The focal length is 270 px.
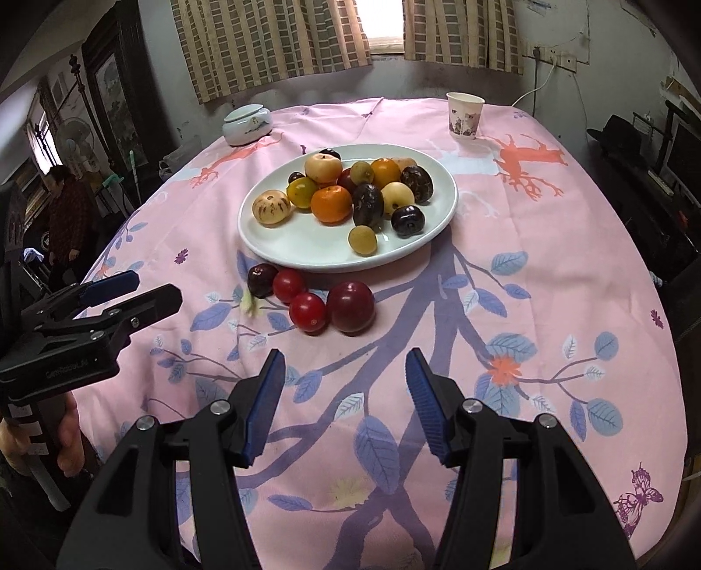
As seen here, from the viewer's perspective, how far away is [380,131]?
47.7 cm

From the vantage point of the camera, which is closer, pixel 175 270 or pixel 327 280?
pixel 327 280

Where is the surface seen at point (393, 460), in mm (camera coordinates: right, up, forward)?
(30, -113, 147)

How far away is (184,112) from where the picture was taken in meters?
1.160

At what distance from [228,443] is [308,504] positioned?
0.359 feet

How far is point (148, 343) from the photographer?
0.765ft

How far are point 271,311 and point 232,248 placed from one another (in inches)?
4.40

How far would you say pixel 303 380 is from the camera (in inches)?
7.63

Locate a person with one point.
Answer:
[65,211]

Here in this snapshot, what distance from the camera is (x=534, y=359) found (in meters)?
0.166

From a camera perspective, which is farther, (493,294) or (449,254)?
(449,254)

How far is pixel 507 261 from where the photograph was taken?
0.227 m

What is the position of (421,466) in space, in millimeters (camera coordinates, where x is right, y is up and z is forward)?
(48, -116, 141)

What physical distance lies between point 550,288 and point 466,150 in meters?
0.287

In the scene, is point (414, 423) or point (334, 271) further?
point (334, 271)

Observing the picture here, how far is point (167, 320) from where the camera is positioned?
250 millimetres

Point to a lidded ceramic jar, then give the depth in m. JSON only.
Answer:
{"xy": [246, 124], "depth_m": 0.539}

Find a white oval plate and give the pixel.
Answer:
[306, 260]

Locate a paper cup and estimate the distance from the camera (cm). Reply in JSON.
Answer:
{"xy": [465, 115], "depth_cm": 37.5}

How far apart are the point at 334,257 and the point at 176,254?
0.792ft

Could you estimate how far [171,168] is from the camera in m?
0.968

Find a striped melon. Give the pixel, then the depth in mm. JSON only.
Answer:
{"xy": [271, 207], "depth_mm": 288}
